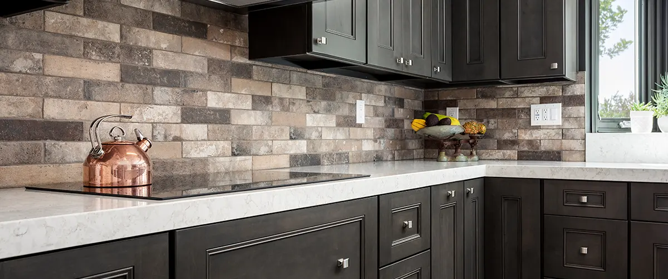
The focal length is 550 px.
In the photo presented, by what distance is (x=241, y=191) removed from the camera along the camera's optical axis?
1.36 meters

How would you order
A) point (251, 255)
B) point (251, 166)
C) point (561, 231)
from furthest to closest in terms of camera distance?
point (561, 231)
point (251, 166)
point (251, 255)

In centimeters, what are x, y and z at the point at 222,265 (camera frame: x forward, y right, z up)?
(128, -26, -29)

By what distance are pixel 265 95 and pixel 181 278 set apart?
1.28m

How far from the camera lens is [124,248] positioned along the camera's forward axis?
105cm

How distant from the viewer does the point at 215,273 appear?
126 cm

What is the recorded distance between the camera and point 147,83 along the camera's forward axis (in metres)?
1.86

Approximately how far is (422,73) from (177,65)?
4.67 ft

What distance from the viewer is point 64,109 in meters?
1.62

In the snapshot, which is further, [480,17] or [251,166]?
[480,17]

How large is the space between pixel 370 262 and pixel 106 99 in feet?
3.32

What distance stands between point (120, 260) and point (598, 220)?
230 centimetres

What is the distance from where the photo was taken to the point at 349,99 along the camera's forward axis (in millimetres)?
2926

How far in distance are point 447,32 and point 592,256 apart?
4.82ft

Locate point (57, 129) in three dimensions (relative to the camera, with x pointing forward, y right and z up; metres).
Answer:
(1.61, -0.80, 0.03)

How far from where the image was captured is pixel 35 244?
0.91 m

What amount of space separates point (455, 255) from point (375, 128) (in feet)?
2.96

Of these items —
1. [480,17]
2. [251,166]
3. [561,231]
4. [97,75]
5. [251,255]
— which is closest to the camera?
[251,255]

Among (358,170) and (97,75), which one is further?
(358,170)

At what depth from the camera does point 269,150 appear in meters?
2.38

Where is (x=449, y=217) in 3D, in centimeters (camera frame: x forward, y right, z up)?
(248, 52, -35)

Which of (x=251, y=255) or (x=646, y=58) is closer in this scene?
(x=251, y=255)

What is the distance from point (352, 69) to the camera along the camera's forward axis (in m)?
2.72
